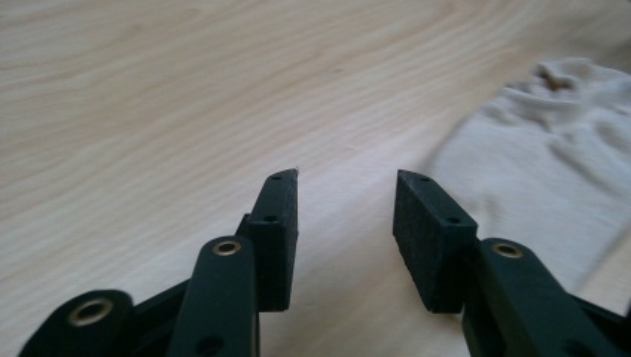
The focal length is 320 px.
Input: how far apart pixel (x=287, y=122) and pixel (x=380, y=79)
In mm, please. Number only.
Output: 71
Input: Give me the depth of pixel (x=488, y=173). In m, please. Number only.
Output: 0.17
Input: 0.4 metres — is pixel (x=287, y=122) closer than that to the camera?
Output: yep
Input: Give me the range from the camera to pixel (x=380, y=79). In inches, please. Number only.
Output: 8
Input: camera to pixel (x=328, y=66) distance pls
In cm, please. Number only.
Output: 21
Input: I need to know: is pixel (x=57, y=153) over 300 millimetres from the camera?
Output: nope
